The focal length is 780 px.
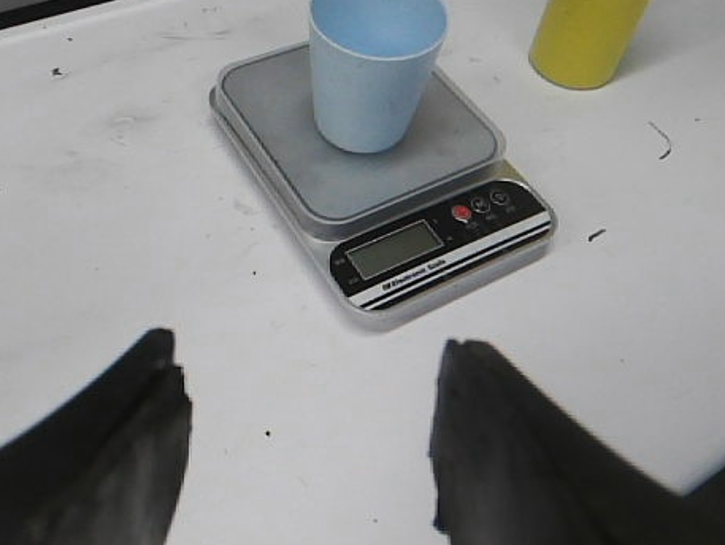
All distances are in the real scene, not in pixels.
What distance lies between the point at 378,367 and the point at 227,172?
0.16 meters

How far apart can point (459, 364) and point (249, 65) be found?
1.354ft

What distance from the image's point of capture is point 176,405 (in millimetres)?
110

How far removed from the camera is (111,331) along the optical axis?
413 mm

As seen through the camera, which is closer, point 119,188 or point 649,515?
point 649,515

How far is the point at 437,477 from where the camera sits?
0.12 m

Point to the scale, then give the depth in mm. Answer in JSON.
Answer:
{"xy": [378, 172], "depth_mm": 450}

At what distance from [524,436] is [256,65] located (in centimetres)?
43.6

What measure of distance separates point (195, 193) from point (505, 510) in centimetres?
40.6

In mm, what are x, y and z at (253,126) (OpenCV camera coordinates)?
(-66, -88, 461)

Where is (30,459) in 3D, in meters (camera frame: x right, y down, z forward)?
(-0.033, 0.018, 0.077)

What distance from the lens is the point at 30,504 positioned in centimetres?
7.0

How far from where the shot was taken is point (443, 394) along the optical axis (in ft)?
0.40

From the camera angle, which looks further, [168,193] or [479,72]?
[479,72]

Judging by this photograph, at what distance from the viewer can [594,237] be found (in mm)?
491

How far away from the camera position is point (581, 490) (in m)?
0.08

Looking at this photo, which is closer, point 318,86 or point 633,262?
point 318,86

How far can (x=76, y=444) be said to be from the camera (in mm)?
81
